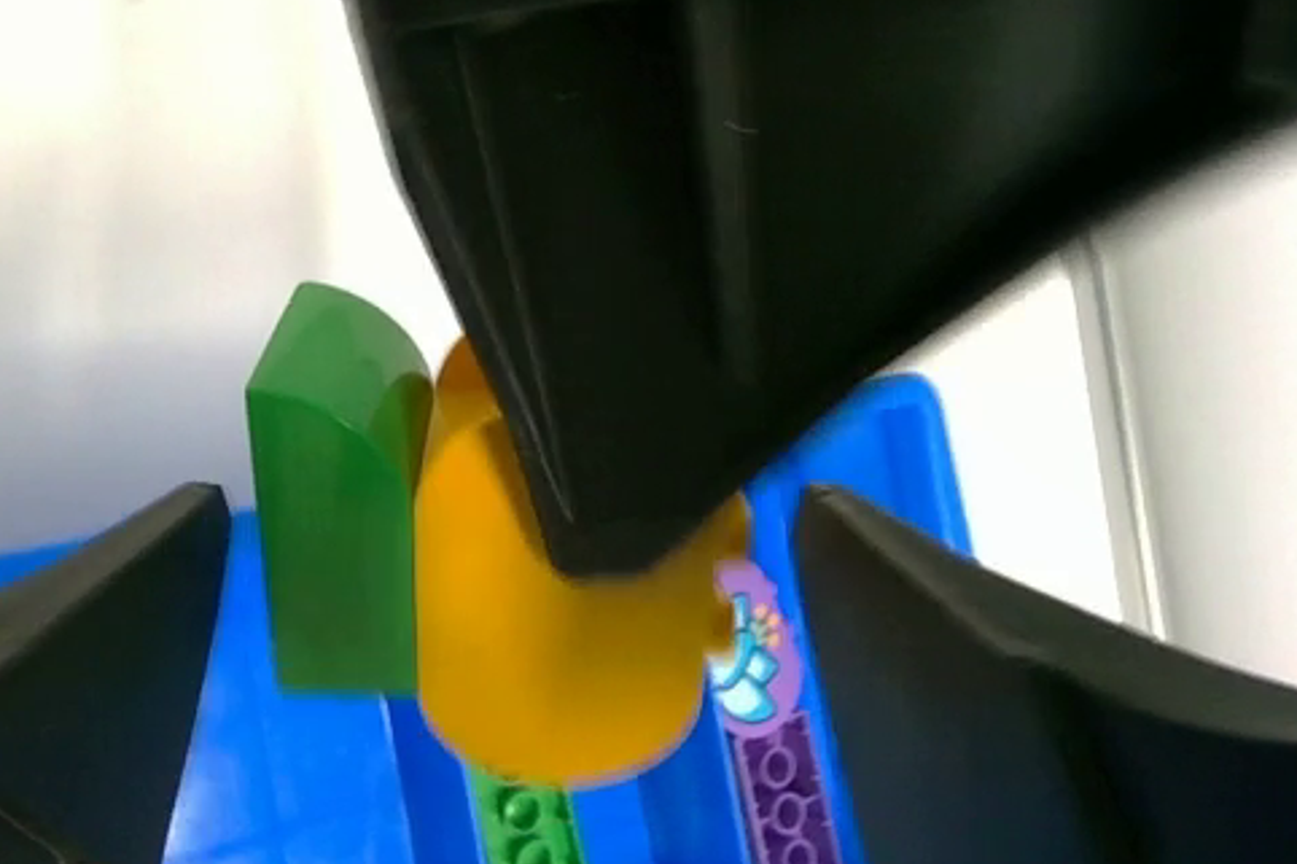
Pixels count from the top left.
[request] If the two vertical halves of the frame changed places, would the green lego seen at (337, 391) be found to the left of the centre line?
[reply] No
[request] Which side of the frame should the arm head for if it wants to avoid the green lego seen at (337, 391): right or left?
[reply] Right
